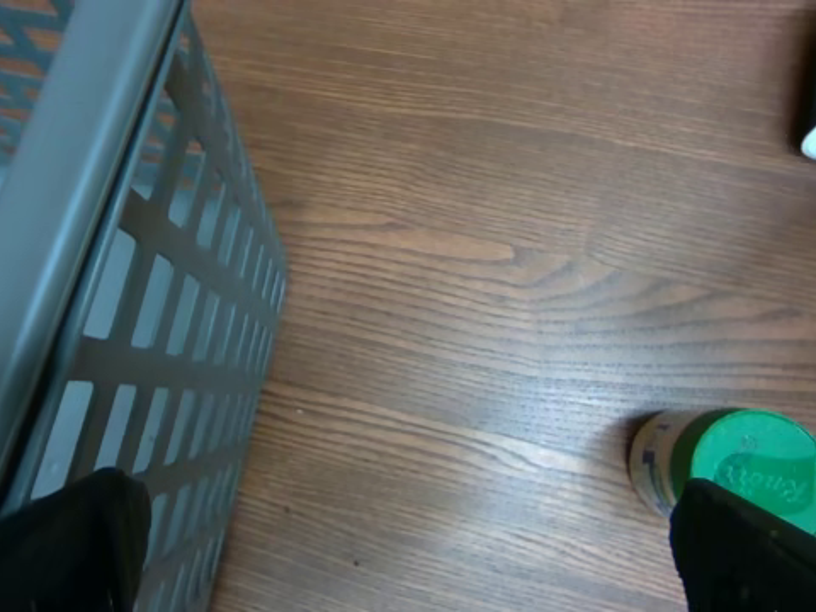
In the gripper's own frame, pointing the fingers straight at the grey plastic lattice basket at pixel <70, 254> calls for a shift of 5.0 cm left and 4.2 cm up.
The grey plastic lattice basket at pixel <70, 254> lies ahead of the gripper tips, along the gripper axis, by 0.9 cm.
